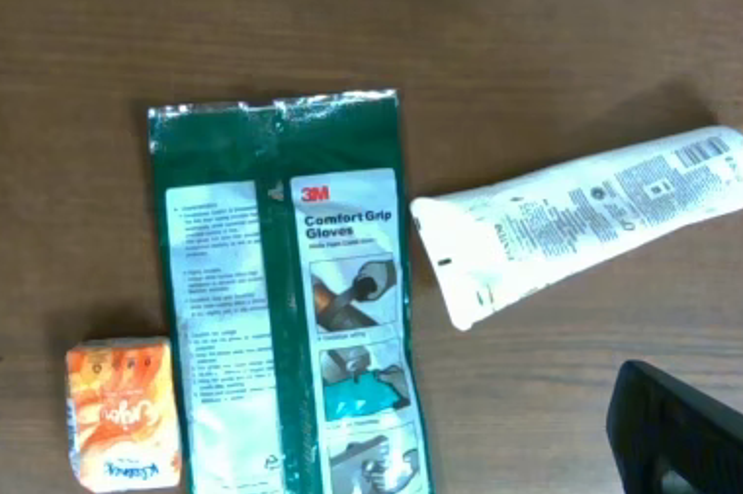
how far forward must the claw go to be level with the barcode
I need it in mm. No need to be exact.
=> 257 mm
Would you say the white tube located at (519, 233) is left or right of the gripper?
=> Right
how far is the white tube in front of gripper along the direction its pointing
I need it in mm. No need to be exact.
=> 234 mm
I need to line up with the barcode. How far sideways, in mm? No need to be exact.
=> Right 228 mm
